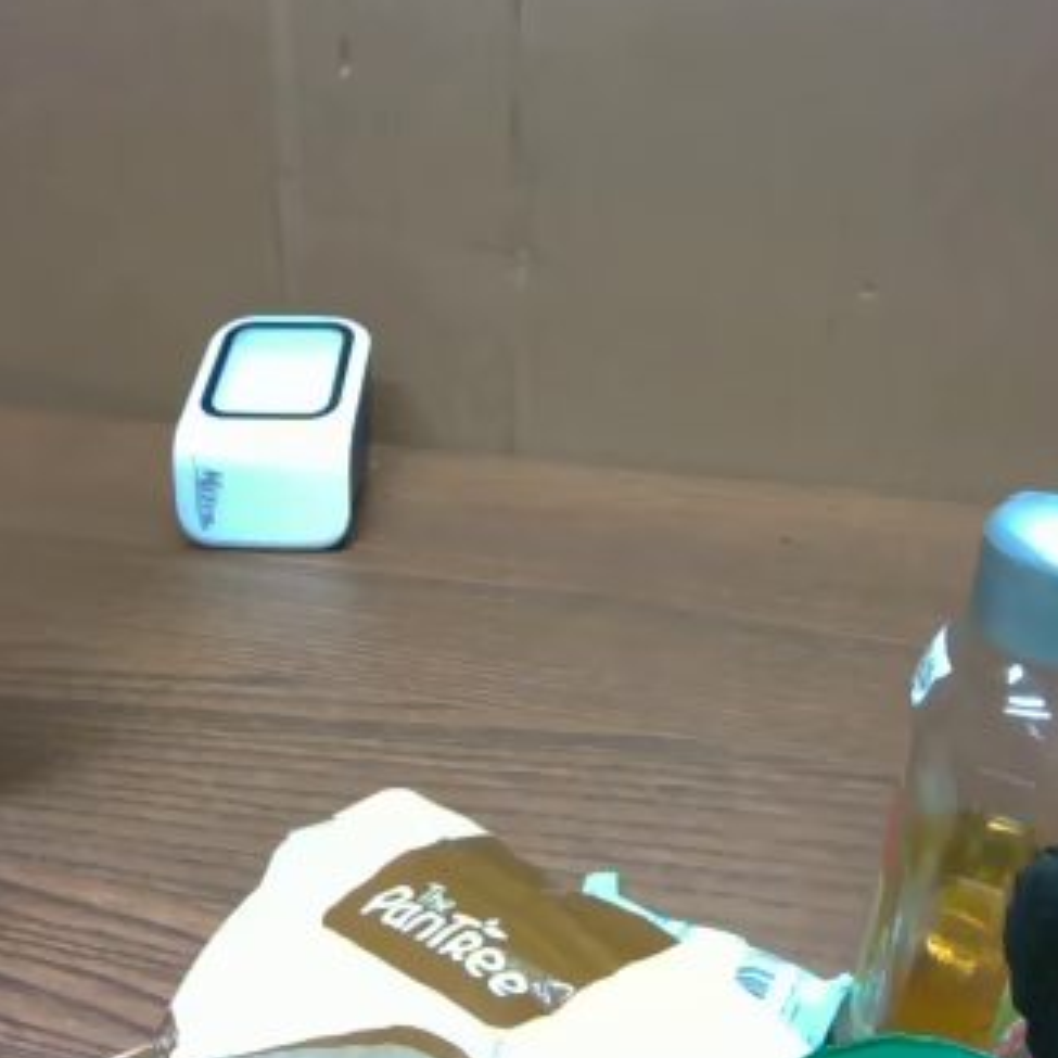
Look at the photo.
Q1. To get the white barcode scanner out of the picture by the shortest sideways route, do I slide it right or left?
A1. left

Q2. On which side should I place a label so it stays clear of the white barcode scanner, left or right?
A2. right

